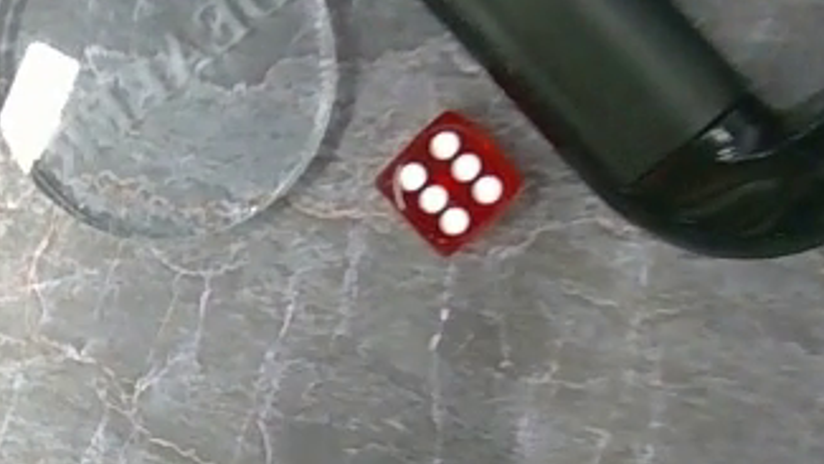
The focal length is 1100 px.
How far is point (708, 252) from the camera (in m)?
0.167
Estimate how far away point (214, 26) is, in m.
0.180
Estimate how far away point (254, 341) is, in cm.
19.3
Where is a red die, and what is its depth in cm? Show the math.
Pixel: (452, 181)
Edges: (409, 223), (493, 142)
Apparent span = √((493 − 409)² + (223 − 142)²) = 117 px
True span ≈ 1.8 cm
Depth = focal length × true span ÷ apparent span = 1100 × 1.8 ÷ 117 = 16.9 cm
